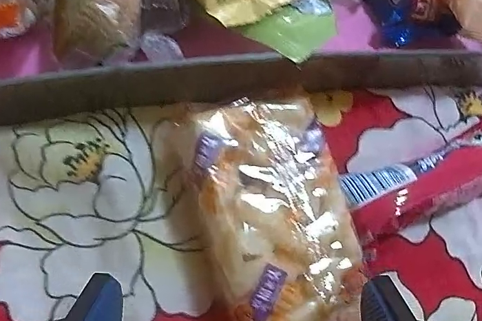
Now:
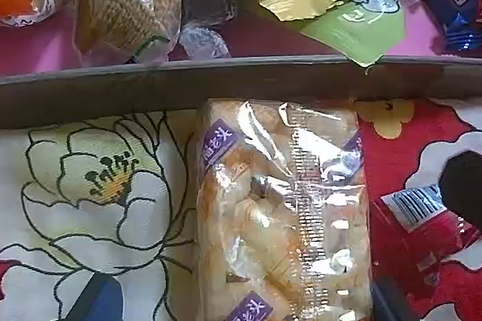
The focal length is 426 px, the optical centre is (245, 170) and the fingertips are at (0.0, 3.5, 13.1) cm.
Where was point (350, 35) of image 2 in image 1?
[287, 35]
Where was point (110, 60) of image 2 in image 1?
[82, 64]
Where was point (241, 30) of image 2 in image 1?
[193, 35]
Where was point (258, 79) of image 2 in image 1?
[211, 76]
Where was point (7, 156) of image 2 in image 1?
out of view
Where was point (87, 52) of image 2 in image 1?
[62, 57]
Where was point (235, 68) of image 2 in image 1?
[188, 68]
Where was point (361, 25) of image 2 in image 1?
[297, 27]
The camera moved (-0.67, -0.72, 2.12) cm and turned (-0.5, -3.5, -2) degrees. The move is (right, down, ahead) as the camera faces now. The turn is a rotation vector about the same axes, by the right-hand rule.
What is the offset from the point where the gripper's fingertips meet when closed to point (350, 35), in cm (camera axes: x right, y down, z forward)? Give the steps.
In image 1: (287, 35)
Lens distortion: too large to triangulate
Depth ≈ 12.2 cm
Right of the camera ≈ 3.2 cm
Down from the camera ≈ -4.1 cm
From the fingertips = (right, down, depth) − fingertips = (3.2, -4.1, 12.2) − (0.0, 3.5, 13.1) = (3.2, -7.6, -0.9) cm
Between the fingers? no
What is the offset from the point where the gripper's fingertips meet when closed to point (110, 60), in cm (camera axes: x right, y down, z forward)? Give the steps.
In image 1: (82, 64)
Lens distortion: too large to triangulate
Depth ≈ 11.2 cm
Right of the camera ≈ -3.8 cm
Down from the camera ≈ -3.1 cm
From the fingertips = (right, down, depth) − fingertips = (-3.8, -3.1, 11.2) − (0.0, 3.5, 13.1) = (-3.8, -6.6, -1.9) cm
Between the fingers? no
